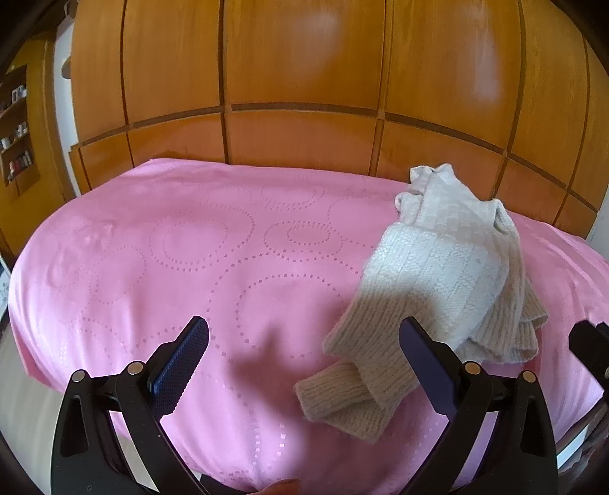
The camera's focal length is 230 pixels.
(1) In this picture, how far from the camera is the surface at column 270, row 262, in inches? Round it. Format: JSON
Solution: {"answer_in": 11}
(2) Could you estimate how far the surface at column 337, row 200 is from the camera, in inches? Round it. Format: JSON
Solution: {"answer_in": 16}
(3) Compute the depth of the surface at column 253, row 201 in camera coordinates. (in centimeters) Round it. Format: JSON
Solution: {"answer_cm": 39}
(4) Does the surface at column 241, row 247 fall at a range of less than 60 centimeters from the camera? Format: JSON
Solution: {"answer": true}
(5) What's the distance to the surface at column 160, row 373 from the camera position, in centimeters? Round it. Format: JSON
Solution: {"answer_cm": 6}
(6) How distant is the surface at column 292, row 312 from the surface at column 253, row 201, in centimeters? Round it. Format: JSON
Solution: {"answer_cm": 23}
